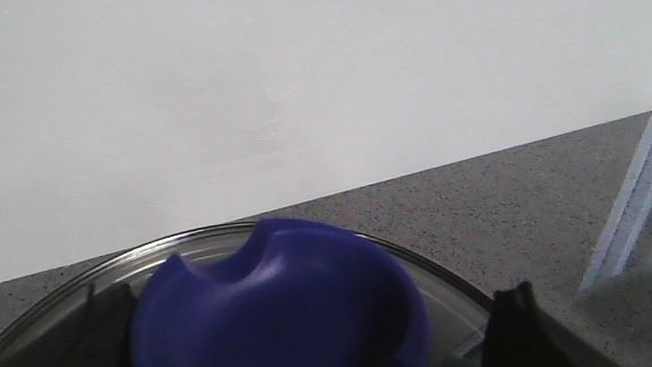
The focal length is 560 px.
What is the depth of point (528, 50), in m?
0.51
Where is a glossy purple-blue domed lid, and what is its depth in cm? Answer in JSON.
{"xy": [275, 349], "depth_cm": 12.0}
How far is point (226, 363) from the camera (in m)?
0.12
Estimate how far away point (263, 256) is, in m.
0.13
